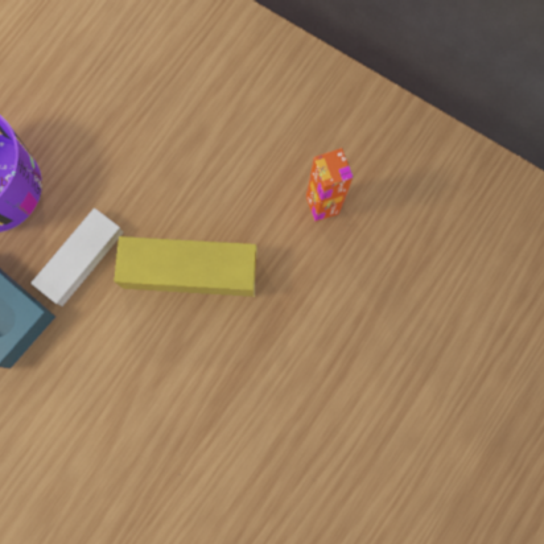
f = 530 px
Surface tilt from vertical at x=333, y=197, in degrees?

0

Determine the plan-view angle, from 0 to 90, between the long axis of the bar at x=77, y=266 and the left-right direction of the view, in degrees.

53

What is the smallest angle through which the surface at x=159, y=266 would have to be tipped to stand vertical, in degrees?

90

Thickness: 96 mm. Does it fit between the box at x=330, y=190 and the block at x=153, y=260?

no

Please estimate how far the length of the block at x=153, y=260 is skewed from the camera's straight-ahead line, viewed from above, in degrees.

90

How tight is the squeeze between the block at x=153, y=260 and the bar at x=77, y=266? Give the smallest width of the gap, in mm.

12

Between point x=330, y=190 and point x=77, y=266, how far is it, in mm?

248

